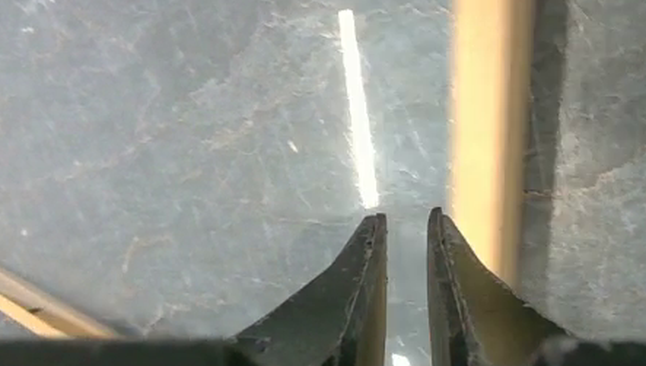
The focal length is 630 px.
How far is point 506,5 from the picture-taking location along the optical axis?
0.17m

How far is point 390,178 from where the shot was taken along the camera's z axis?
23.1 cm

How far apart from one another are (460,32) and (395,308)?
116mm

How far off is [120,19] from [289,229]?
127 mm

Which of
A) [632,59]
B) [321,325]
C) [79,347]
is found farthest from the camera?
[632,59]

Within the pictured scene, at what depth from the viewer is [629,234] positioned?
179mm

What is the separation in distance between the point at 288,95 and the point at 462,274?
0.527 ft

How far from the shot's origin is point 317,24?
229 millimetres

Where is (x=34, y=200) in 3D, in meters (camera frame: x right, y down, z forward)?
(-0.178, 0.010, 0.423)

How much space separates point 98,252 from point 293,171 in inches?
7.12

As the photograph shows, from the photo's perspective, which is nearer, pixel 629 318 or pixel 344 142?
pixel 629 318

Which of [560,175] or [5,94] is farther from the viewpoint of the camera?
[5,94]

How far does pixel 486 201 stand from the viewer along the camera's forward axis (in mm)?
198

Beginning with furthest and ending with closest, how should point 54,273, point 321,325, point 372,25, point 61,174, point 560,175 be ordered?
point 54,273 → point 61,174 → point 372,25 → point 560,175 → point 321,325

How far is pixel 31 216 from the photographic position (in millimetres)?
432

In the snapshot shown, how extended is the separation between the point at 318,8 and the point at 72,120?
0.624ft

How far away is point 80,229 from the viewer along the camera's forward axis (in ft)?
1.30

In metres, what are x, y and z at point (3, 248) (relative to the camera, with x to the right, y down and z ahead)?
(-0.221, 0.045, 0.479)

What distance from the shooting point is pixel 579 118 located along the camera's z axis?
0.580 ft

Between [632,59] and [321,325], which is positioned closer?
[321,325]

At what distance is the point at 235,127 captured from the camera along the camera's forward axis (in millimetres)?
276

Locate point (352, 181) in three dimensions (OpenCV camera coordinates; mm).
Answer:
(12, -1, 244)

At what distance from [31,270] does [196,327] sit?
17.1 cm
